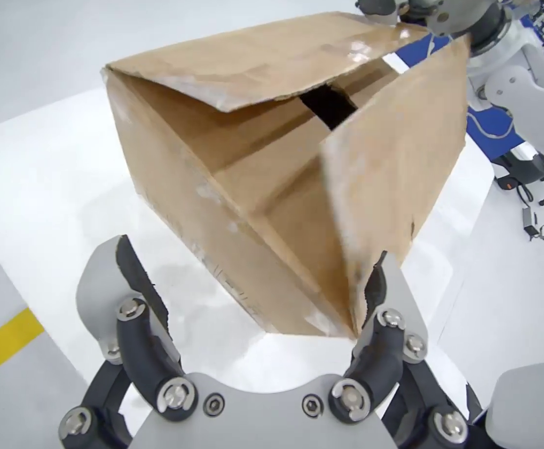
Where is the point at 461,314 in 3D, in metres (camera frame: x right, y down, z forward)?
(1.150, 0.543, 1.366)

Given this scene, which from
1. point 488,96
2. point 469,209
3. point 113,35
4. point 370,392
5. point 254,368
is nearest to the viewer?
point 370,392

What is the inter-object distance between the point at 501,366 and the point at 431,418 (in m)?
2.107

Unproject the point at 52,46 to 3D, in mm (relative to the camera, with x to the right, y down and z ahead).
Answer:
(-1075, -884, 1057)

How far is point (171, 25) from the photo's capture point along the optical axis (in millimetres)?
1402

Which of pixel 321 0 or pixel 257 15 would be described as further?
pixel 321 0

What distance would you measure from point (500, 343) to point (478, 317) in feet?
0.867

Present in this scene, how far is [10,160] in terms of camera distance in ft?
0.793

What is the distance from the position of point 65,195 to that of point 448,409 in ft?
1.168

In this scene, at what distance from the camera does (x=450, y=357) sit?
1212mm

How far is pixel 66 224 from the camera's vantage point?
0.783 ft

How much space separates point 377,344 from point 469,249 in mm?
2096

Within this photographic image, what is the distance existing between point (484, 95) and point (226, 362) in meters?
0.473

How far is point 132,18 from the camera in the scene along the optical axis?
131.3 cm

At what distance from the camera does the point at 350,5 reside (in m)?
2.508

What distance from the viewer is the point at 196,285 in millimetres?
264

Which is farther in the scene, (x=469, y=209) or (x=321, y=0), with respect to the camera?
(x=321, y=0)

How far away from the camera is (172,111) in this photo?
0.152 m

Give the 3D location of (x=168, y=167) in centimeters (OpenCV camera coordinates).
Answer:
(-7.5, -4.1, 16.8)

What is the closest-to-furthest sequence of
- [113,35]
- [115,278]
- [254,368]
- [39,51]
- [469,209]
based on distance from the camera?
[115,278]
[254,368]
[469,209]
[39,51]
[113,35]

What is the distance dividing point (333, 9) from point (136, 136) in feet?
9.889

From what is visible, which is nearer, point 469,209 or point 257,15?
point 469,209

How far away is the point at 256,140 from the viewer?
0.167m
